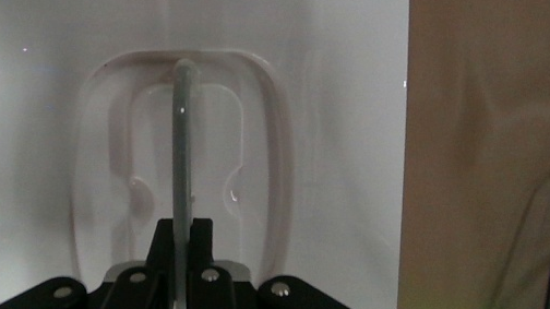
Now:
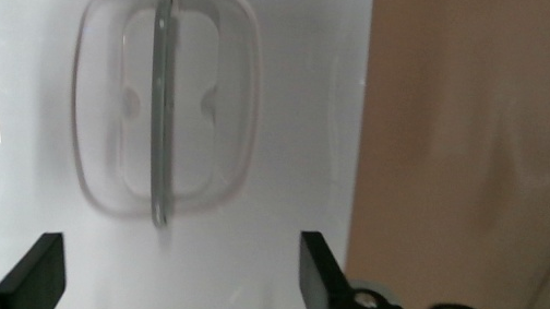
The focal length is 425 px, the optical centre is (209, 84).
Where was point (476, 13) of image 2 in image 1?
out of view
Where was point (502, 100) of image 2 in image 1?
[466, 43]
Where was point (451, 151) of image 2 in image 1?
[427, 94]
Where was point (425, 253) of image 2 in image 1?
[416, 194]
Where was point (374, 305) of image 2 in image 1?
on the gripper
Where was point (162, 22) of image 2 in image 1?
moved
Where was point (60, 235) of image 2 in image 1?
on the gripper
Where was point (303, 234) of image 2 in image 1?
on the gripper
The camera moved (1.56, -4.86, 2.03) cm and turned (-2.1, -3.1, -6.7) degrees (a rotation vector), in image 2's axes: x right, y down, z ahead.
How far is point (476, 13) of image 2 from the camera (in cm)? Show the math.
Match in image 1: out of view, so can't triangulate
Depth by eye ≈ 45.1 cm
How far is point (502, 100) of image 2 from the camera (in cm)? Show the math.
Match in image 1: (466, 43)
Lens distortion: small
Corrected for the turn = (466, 43) rotated by (2.1, 3.1, 6.7) degrees = (503, 58)
Shift in y = 58 - 100 = -42 px
Pixels from centre = 58 - 84 = -26 px
Depth = (focal length * move down - pixels from centre * move ahead) / shift = (425 * (-4.86) - (-26) * 2.03) / (-42) = (-2065.5 - (-52.78)) / (-42) = -2012.72 / (-42) = 47.9 cm
